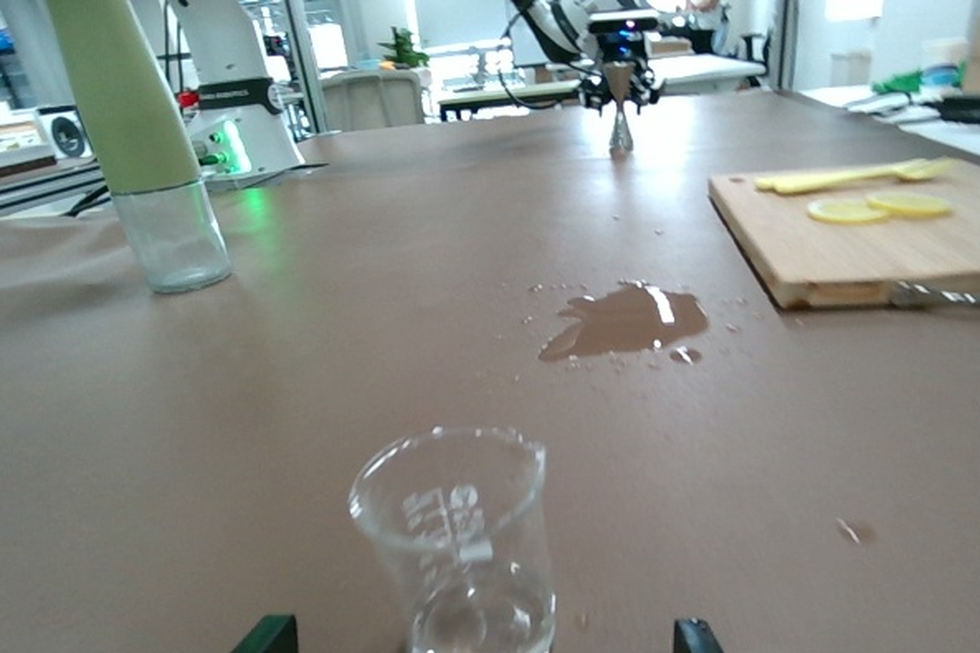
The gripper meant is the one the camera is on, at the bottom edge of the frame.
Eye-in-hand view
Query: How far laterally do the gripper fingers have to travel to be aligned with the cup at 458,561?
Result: 0.6 in to the left.
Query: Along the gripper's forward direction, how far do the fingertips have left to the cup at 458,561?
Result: 2.3 in.
